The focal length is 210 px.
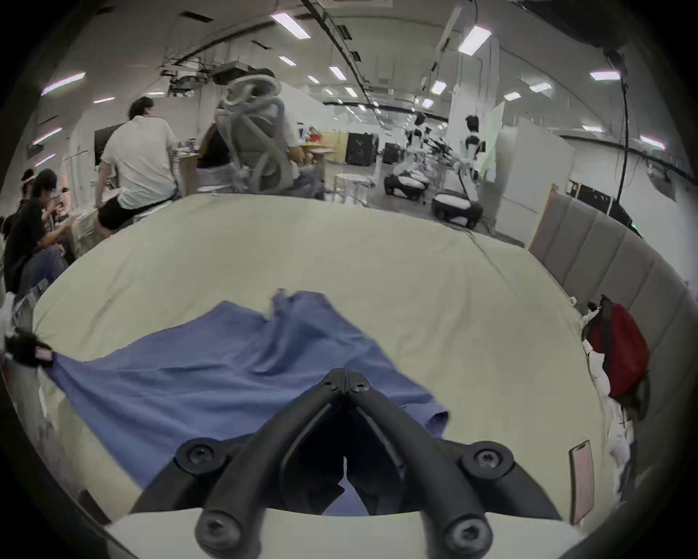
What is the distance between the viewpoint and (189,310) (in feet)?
0.989

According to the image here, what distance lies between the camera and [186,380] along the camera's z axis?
19.6 cm

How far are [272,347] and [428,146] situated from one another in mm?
3476

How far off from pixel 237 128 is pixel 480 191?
336.7cm

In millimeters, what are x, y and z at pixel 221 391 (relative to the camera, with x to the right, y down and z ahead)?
(-156, 136, 199)

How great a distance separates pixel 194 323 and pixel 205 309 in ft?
0.133

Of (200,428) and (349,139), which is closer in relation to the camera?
(200,428)

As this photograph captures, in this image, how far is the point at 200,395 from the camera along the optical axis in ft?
0.612

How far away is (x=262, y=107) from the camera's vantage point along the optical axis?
70.8 centimetres

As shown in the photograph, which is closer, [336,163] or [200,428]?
[200,428]

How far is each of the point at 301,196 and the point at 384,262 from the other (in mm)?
956

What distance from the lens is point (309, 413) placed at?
0.069 m

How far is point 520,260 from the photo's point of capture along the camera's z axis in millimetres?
660

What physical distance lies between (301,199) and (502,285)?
862 mm

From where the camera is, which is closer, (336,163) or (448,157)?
(448,157)

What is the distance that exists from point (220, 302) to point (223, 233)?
1.094ft

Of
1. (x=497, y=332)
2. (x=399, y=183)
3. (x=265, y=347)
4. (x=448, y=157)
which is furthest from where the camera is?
(x=399, y=183)

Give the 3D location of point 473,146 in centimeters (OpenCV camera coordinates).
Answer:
(151.0, -161.0, 187.1)

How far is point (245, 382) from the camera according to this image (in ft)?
0.705

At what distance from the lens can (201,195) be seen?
0.955 m

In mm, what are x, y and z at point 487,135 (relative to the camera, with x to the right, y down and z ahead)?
(2246, -2339, 2315)

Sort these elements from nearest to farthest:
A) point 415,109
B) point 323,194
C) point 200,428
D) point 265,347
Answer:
point 200,428 → point 265,347 → point 323,194 → point 415,109

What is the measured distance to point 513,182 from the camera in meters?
1.958
